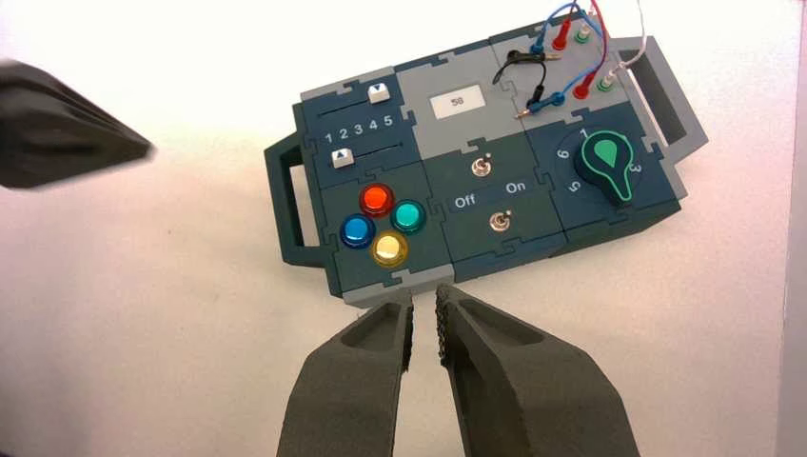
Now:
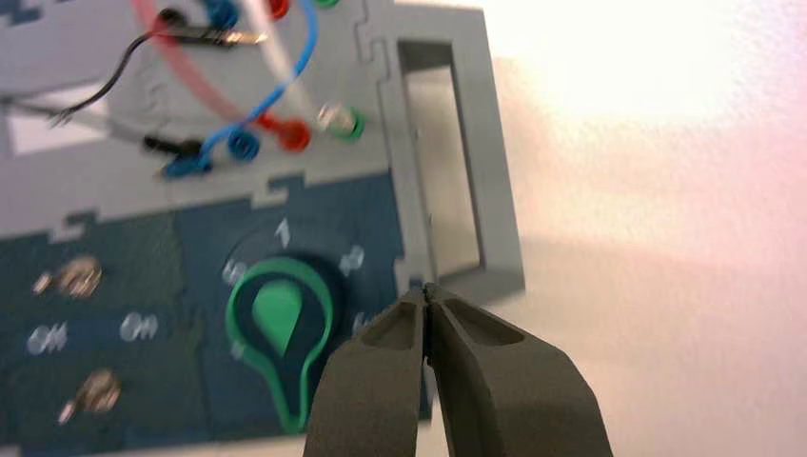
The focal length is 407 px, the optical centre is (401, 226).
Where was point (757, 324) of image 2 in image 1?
[646, 262]
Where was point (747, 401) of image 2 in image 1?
[643, 307]
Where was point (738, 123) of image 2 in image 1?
hidden
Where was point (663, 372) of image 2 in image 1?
[594, 288]
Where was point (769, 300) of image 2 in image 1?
[651, 249]
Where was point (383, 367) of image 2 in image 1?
on the gripper
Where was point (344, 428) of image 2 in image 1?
on the gripper
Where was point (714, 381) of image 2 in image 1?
[623, 295]
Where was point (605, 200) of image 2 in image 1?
hidden
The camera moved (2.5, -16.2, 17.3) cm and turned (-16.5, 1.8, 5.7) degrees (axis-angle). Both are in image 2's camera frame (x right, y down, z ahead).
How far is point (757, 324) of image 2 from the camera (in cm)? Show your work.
In image 1: (646, 262)
Lens distortion: small
With the camera's turn undone = (646, 262) rotated by (16.5, -1.8, -5.7) degrees = (631, 120)
Shift in y = 120 - 324 = -204 px
Pixels from centre = 120 - 226 = -106 px
Depth = (focal length · move down - pixels from centre · move ahead) / shift = (407 · (-16.2) - (-106) · 17.3) / (-204) = (-6593.4 - (-1833.8)) / (-204) = -4759.6 / (-204) = 23.3 cm
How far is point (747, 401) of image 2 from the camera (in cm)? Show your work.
In image 1: (643, 307)
Lens distortion: small
With the camera's turn undone = (643, 307) rotated by (16.5, -1.8, -5.7) degrees = (625, 165)
Shift in y = 165 - 401 = -236 px
Pixels from centre = 165 - 226 = -61 px
Depth = (focal length · move down - pixels from centre · move ahead) / shift = (407 · (-16.2) - (-61) · 17.3) / (-236) = (-6593.4 - (-1055.3)) / (-236) = -5538.1 / (-236) = 23.5 cm
